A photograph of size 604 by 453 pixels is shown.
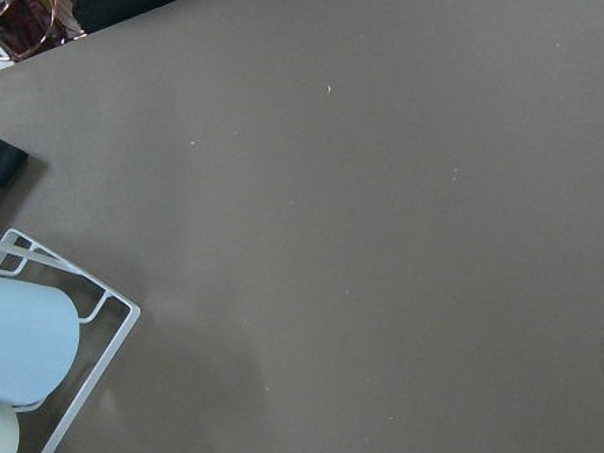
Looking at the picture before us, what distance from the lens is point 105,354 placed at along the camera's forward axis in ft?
1.597

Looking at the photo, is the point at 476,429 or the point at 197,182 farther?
the point at 197,182

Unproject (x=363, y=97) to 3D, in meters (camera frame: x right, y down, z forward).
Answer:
(0.049, -0.103, 0.501)

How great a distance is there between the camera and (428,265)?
18.04 inches

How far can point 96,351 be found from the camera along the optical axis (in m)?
0.495

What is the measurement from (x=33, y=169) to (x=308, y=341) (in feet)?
0.913

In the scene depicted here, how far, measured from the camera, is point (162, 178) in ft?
1.708

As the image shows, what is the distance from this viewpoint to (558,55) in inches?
18.75

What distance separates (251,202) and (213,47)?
0.144 metres

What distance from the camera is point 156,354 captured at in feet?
1.592

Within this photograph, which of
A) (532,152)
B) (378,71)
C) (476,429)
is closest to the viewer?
(476,429)

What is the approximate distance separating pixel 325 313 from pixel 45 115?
0.986 feet

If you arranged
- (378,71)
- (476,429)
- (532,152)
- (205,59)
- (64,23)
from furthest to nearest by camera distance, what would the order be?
(64,23) → (205,59) → (378,71) → (532,152) → (476,429)

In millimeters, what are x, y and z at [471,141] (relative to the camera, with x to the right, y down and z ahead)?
(129, -65, 474)

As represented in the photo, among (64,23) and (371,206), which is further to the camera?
(64,23)

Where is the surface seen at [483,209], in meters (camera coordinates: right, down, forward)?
(0.134, -0.013, 0.460)

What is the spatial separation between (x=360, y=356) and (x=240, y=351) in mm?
89

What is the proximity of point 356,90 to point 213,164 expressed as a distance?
12.9 cm

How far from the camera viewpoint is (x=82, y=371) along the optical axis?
1.617 feet

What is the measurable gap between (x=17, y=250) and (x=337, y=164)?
9.63 inches

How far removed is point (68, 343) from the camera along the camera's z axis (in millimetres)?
404

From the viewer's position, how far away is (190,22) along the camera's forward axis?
0.552 m

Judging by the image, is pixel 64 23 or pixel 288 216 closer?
pixel 288 216
